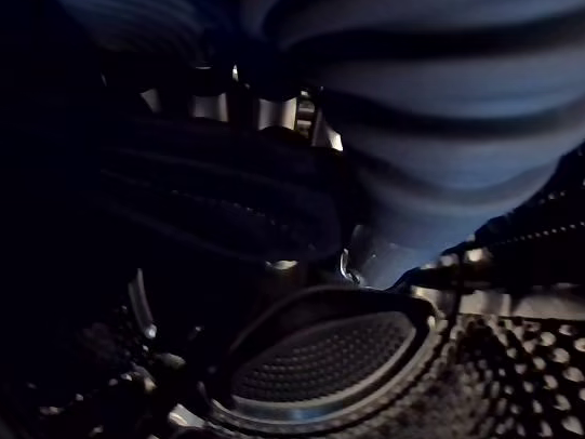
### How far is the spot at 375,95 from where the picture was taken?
0.072 m.

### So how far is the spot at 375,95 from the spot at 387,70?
0.006 m.

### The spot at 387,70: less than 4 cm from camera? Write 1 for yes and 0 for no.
0

